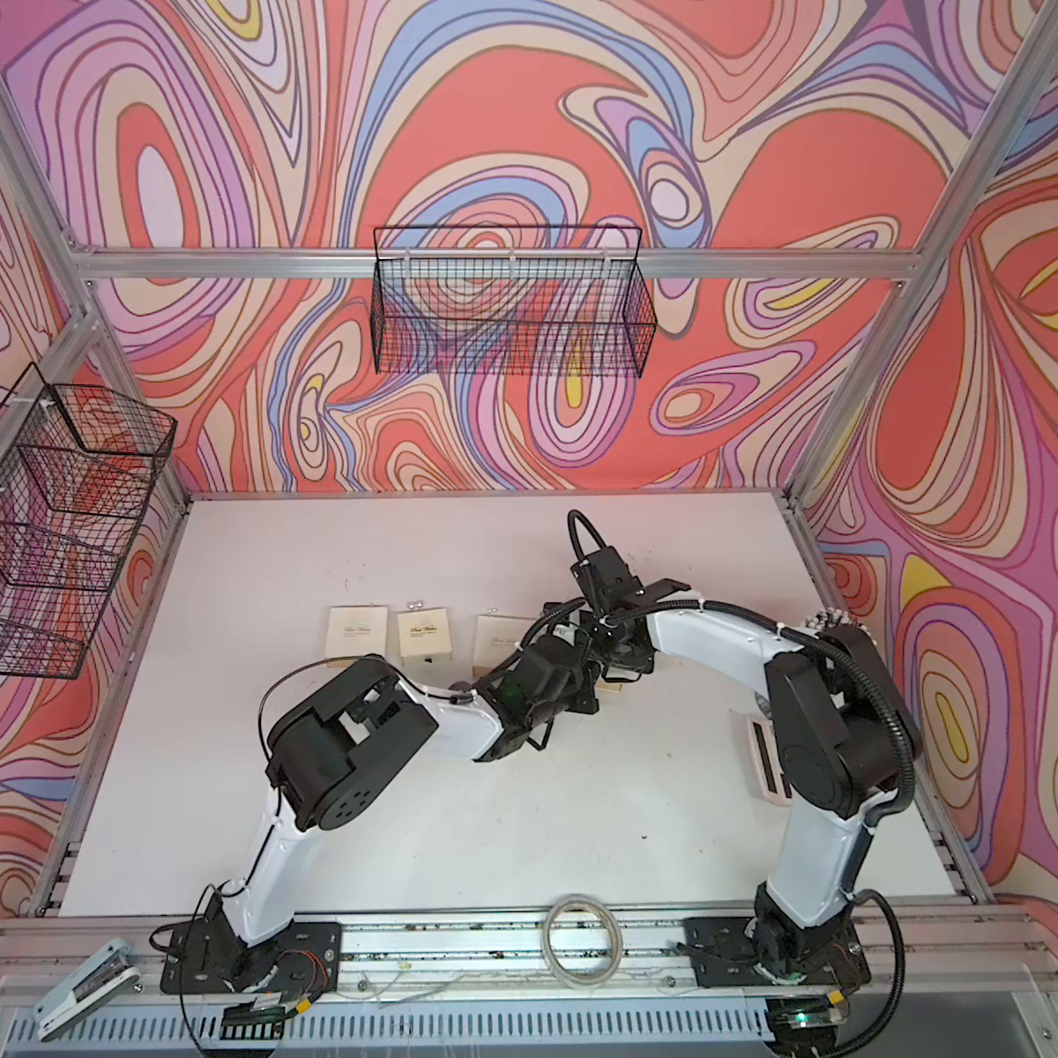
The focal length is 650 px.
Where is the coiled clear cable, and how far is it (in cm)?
(618, 936), 74.1 cm
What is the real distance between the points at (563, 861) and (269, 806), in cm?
42.3
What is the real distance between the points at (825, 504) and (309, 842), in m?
1.069
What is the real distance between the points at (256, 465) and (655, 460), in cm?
74.6
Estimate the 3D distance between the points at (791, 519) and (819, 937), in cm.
78.1
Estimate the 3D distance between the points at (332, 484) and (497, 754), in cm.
68.9
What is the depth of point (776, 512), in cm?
120.9
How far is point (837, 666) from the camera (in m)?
0.559
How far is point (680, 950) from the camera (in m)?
0.755
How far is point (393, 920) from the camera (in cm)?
77.6
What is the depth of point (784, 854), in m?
0.626
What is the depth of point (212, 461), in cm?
119.8
